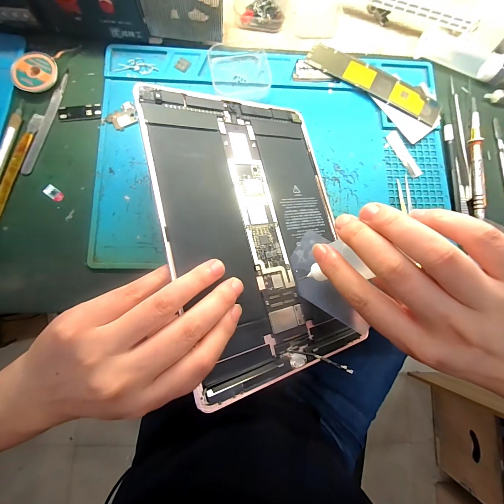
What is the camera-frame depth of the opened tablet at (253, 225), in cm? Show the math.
Edge pixels: (152, 84), (218, 409)
Actual size across the line of sight ~ 29.3 cm
Size in the image = sqrt((218 - 152)**2 + (409 - 84)**2) = 332 px
Focal length ~ 260 px
Depth = focal length * actual size / size in the image = 260 * 29.3 / 332 = 22.9 cm
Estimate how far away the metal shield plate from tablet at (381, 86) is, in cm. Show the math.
Edge pixels: (310, 50), (439, 116)
Actual size across the line of sight ~ 16.8 cm
Size in the image = sqrt((439 - 310)**2 + (116 - 50)**2) = 145 px
Depth = focal length * actual size / size in the image = 260 * 16.8 / 145 = 30.1 cm
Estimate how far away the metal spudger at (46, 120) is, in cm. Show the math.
Edge pixels: (67, 73), (24, 175)
Actual size across the line of sight ~ 11.5 cm
Size in the image = sqrt((67 - 24)**2 + (175 - 73)**2) = 111 px
Depth = focal length * actual size / size in the image = 260 * 11.5 / 111 = 26.9 cm
